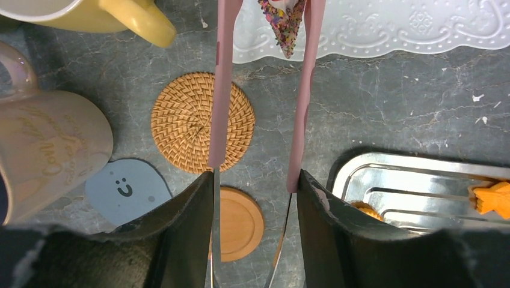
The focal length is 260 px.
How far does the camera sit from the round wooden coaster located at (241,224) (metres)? 0.277 metres
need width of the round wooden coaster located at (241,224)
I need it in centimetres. 4.5 centimetres
